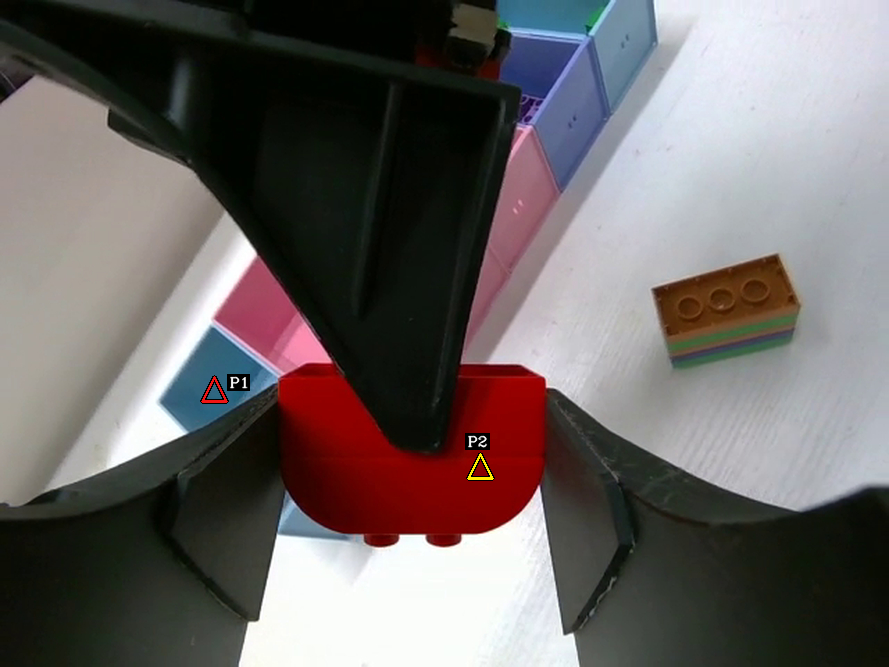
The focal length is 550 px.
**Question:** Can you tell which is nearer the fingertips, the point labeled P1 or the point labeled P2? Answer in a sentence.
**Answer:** Closest is the point labeled P2.

